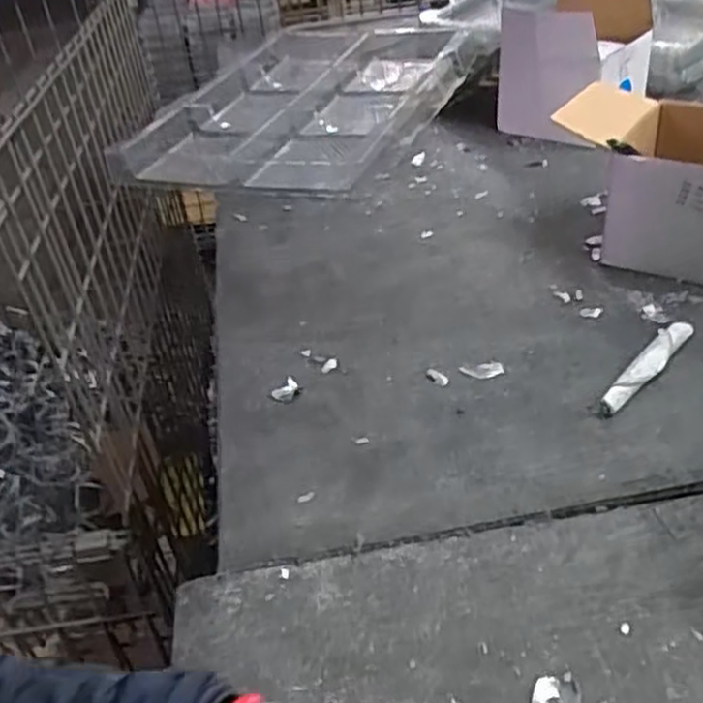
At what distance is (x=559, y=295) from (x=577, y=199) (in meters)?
0.175

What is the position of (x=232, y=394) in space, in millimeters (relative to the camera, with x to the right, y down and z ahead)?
(-85, 31, 535)

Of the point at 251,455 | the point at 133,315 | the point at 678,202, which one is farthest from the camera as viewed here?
the point at 133,315

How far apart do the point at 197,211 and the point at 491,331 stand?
156.6 cm

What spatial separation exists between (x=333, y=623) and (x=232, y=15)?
2.067 meters

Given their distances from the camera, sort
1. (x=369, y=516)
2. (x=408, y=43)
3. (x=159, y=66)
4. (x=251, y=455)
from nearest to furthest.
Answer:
1. (x=369, y=516)
2. (x=251, y=455)
3. (x=408, y=43)
4. (x=159, y=66)

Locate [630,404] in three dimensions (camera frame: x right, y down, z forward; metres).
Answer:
(0.183, 0.035, 0.490)

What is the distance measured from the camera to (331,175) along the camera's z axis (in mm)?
794

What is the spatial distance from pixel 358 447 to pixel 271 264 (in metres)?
0.276

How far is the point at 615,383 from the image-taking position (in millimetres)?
494

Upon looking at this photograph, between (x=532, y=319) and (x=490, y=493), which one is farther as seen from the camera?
(x=532, y=319)

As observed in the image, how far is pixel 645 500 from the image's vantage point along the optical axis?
0.430 meters

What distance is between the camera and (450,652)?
0.367 meters

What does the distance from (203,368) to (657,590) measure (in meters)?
1.183

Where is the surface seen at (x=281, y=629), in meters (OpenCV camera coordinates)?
(-0.036, 0.143, 0.385)

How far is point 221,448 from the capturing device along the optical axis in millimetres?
494

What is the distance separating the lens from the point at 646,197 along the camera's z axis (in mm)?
578

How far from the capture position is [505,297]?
60.9 centimetres

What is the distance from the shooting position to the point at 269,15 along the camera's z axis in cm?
215.5

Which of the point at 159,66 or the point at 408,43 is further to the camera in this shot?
the point at 159,66

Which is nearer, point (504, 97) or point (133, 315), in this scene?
point (504, 97)

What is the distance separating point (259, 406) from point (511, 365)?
0.182 meters

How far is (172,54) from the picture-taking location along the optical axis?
2081 mm
